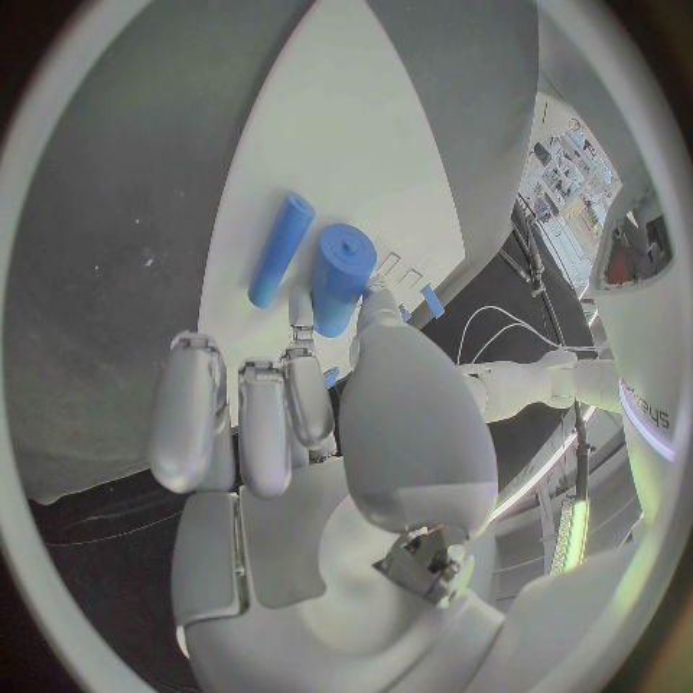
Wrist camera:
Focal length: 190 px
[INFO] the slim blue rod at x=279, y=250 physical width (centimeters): 1.4
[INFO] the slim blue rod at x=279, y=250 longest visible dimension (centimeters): 4.9
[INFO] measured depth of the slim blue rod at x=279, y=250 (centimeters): 7.9
